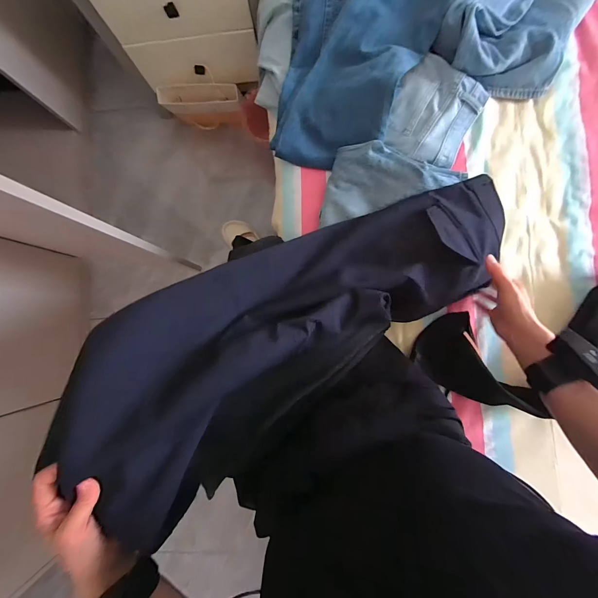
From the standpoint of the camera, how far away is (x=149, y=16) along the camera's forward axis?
0.729 m

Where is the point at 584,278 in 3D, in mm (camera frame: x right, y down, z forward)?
(560, -40, 576)

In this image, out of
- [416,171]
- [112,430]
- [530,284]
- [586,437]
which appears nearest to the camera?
[112,430]

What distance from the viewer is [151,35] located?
0.771 metres

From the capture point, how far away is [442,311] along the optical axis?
572 millimetres

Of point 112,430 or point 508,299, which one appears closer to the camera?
point 112,430

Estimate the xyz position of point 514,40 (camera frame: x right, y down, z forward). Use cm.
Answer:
(40.4, -48.6, 55.2)

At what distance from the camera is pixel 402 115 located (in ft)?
1.911

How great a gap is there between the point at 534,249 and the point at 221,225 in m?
0.880

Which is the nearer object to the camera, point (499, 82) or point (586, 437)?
point (586, 437)

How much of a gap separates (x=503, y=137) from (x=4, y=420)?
1.401 meters

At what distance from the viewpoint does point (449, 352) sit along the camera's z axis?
1.769 feet

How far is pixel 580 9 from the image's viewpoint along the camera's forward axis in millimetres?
565

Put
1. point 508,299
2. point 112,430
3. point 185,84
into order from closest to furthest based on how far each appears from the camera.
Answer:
point 112,430 < point 508,299 < point 185,84

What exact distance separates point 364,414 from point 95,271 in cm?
100.1

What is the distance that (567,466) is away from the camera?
51.6cm

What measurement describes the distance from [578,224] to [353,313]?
0.516 metres

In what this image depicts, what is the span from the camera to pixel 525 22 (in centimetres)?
56.7

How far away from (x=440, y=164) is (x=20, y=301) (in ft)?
4.578

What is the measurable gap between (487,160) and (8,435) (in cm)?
136.7

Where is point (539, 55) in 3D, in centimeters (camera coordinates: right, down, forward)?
(45.5, -46.2, 55.6)

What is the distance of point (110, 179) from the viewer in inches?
38.71

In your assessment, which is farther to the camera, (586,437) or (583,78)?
(583,78)
